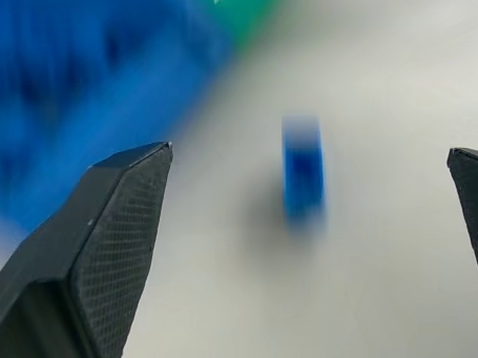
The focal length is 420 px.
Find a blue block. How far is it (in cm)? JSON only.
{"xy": [303, 165], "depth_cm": 16.8}
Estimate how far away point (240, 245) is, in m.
0.169
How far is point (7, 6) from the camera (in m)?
0.245
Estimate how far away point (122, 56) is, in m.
0.215
